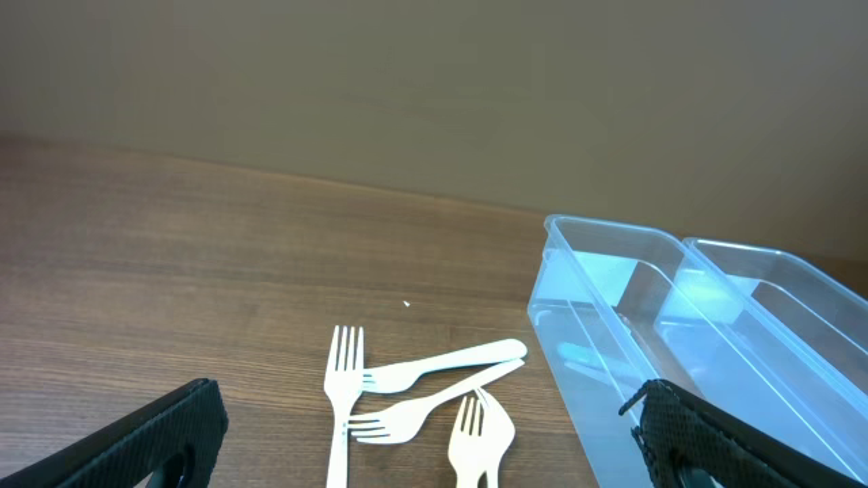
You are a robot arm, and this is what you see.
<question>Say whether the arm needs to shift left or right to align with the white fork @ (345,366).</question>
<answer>I'd say left.</answer>
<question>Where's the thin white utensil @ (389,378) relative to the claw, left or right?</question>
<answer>left</answer>
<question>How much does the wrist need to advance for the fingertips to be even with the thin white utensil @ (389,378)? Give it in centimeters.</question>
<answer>Still 17cm.</answer>
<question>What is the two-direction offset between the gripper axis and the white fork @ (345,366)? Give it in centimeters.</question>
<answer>Move the gripper 6cm left and 15cm down.</answer>
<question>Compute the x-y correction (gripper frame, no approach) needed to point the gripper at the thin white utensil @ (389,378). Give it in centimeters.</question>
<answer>Shift 3cm left and 16cm down.</answer>
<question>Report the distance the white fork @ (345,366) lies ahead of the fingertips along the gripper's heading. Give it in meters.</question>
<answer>About 0.18m, forward only.</answer>
